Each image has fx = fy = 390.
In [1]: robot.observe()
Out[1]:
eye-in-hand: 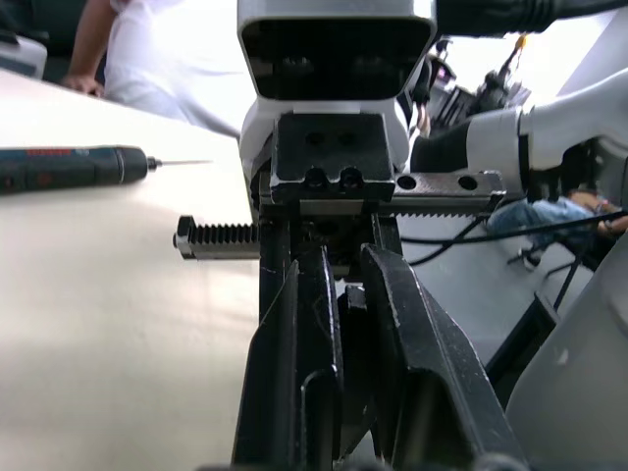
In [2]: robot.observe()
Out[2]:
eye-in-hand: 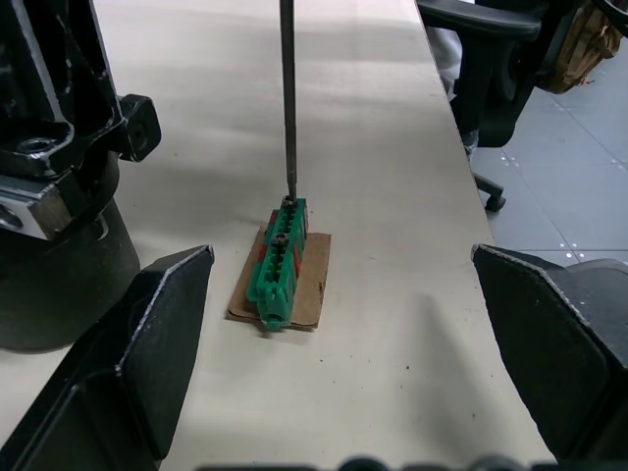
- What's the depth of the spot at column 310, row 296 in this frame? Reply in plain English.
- The spot at column 310, row 296 is at a depth of 4.8 inches.
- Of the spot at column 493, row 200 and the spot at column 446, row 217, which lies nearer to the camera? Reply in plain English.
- Of the two, the spot at column 493, row 200 and the spot at column 446, row 217, the one nearest the camera is the spot at column 446, row 217.
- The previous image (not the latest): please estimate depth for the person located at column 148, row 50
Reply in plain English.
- Looking through the camera, the person located at column 148, row 50 is about 28.7 inches away.
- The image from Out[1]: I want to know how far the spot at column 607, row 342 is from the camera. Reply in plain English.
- The spot at column 607, row 342 appears at a camera distance of 9.8 inches.
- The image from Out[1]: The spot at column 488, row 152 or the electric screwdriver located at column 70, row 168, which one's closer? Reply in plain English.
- The nearer to the camera, of the electric screwdriver located at column 70, row 168 and the spot at column 488, row 152, is the spot at column 488, row 152.
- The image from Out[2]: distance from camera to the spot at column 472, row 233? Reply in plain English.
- The estimated depth of the spot at column 472, row 233 from the camera is 5.8 inches.
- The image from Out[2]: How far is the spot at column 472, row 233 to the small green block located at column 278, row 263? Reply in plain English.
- In the real scene, the spot at column 472, row 233 and the small green block located at column 278, row 263 are separated by 3.1 inches, point to point.
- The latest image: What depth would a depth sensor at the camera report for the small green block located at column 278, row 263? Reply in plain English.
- The estimated depth of the small green block located at column 278, row 263 from the camera is 4.7 inches.
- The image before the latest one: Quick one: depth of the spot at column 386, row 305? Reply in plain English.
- The camera is separated from the spot at column 386, row 305 by 2.7 inches.
